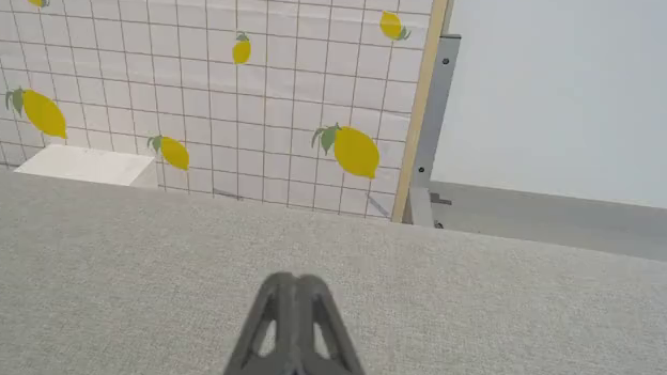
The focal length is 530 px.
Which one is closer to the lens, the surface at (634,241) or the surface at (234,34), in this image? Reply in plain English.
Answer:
The surface at (234,34).
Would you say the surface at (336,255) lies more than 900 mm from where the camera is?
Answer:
No.
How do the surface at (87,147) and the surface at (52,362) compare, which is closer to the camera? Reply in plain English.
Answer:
That would be the surface at (52,362).
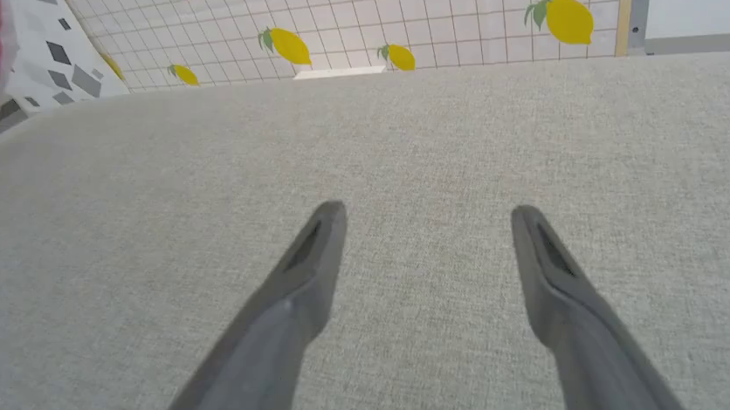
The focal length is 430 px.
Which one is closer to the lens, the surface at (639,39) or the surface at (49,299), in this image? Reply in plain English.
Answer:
The surface at (49,299).
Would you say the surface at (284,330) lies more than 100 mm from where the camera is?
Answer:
No.
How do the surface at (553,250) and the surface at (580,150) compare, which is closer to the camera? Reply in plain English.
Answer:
That would be the surface at (553,250).
